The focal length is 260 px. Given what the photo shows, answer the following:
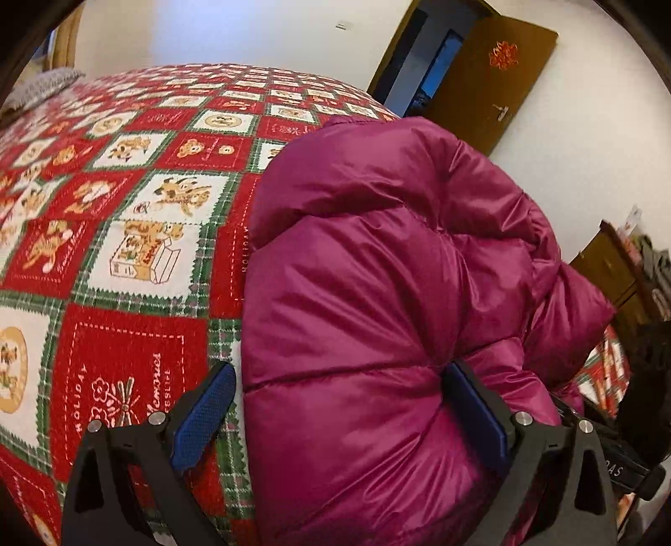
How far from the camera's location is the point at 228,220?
16.1 centimetres

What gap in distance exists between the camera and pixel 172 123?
0.743 ft

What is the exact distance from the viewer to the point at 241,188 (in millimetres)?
186

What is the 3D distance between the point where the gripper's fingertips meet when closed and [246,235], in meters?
0.096

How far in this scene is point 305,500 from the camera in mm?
60

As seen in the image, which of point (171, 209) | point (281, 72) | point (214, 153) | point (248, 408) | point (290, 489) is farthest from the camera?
point (281, 72)

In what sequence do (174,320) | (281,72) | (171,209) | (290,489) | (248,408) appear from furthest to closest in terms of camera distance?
(281,72), (171,209), (174,320), (248,408), (290,489)

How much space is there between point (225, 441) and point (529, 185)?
2.140 m

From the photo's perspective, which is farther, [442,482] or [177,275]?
[177,275]

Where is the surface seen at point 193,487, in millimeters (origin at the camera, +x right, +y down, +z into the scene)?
(-59, 80, 69)

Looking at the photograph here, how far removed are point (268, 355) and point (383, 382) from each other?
4.0 cm

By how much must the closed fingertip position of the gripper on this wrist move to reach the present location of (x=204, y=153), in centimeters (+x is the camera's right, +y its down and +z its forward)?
(-13.2, -16.6, 7.2)

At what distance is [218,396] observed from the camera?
3.49 inches

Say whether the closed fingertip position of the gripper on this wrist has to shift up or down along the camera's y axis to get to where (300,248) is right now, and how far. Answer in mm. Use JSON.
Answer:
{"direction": "up", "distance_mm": 50}

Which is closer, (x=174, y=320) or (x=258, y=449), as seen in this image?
(x=258, y=449)

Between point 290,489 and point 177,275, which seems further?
point 177,275

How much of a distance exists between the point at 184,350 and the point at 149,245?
0.075 m

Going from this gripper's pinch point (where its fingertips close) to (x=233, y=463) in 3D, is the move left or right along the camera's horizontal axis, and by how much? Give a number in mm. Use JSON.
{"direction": "left", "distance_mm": 44}

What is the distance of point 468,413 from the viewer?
0.084m

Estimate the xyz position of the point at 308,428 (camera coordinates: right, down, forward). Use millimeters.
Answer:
(-10, 43, 73)

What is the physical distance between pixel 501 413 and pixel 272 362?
8.1 cm

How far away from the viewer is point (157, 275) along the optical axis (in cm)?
11.9

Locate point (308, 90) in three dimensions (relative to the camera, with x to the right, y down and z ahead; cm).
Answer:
(-8.2, -50.9, 52.4)

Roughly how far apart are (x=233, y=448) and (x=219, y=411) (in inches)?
0.69

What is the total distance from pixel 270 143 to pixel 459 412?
297mm

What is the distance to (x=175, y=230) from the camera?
0.460ft

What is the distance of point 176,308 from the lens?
0.372ft
